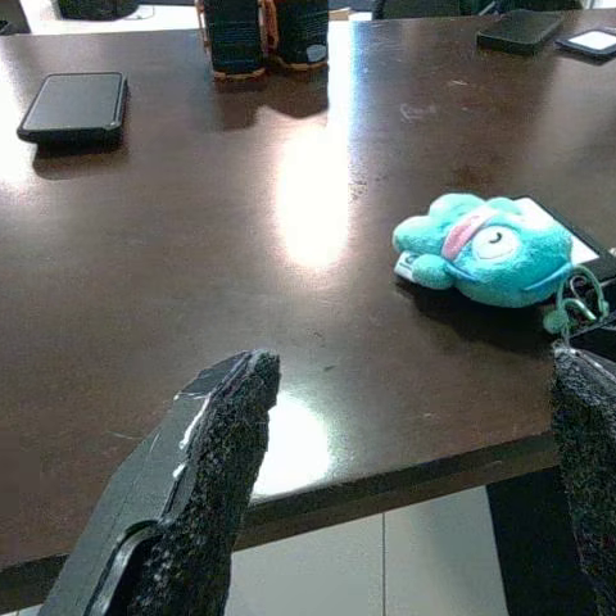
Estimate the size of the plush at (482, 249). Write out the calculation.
Actual span ≈ 9.7 cm
Opposite edges: (393, 240), (570, 259)
Apparent span = sqrt((570 - 393)^2 + (259 - 240)^2) = 178 px
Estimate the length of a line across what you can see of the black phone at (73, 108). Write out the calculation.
Actual span ≈ 7.7 cm
Opposite edges: (28, 109), (124, 107)
Apparent span = sqrt((124 - 28)^2 + (109 - 107)^2) = 96 px
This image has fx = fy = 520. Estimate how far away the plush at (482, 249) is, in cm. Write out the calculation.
Distance = focal length * actual span / apparent span = 520 * 9.7 / 178 = 28.3 cm
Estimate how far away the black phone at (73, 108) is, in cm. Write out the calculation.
Distance = focal length * actual span / apparent span = 520 * 7.7 / 96 = 41.7 cm
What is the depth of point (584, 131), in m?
0.458
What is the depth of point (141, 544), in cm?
6.3
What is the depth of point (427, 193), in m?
0.371
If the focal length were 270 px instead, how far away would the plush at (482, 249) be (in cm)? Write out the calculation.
Distance = focal length * actual span / apparent span = 270 * 9.7 / 178 = 14.7 cm
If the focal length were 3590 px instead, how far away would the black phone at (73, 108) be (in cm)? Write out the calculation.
Distance = focal length * actual span / apparent span = 3590 * 7.7 / 96 = 287.9 cm
